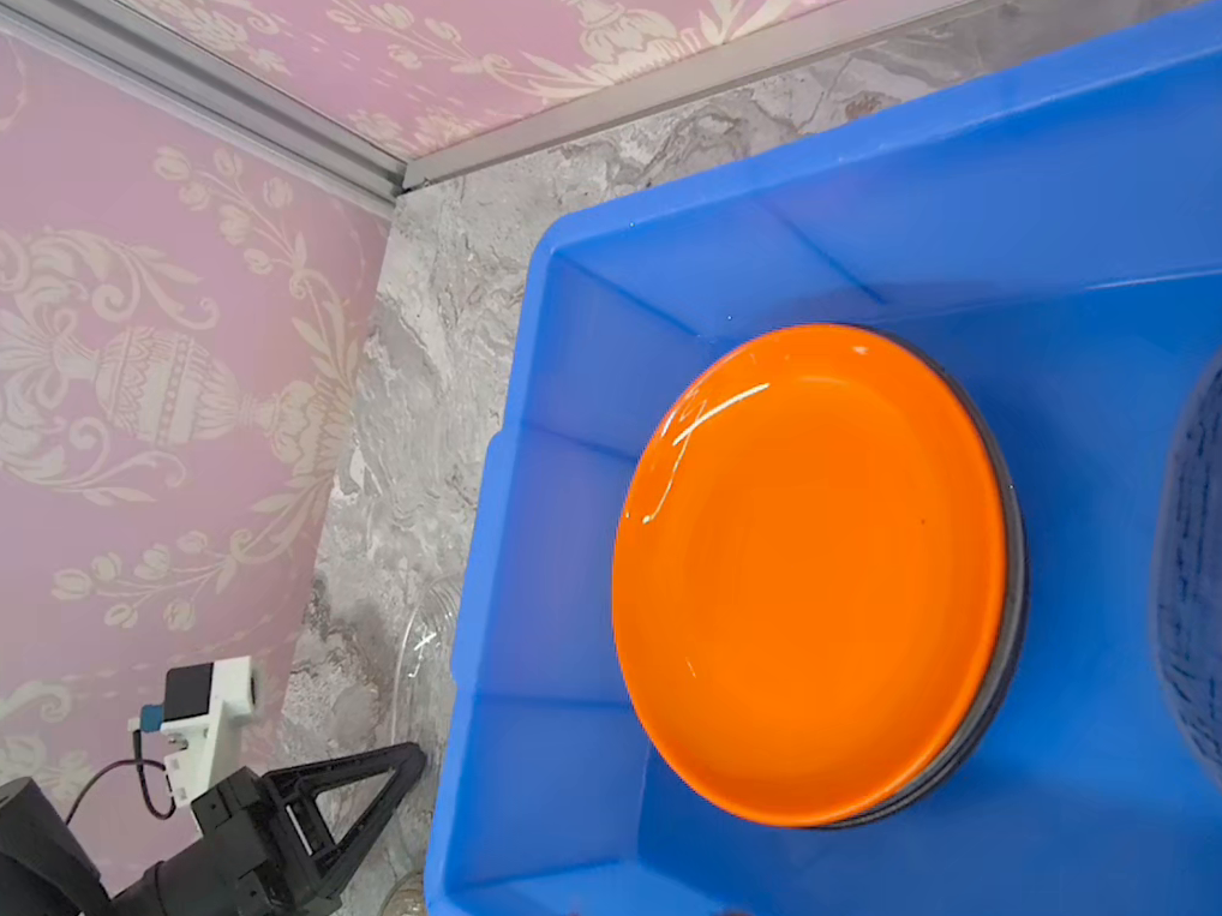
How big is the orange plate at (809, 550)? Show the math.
Real size ≈ 14.8 cm
Edges: (810, 325), (810, 825)
Size in pixels = 825 - 325 = 500 px
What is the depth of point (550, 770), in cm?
31.3
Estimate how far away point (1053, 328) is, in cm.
26.3
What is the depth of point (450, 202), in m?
0.57
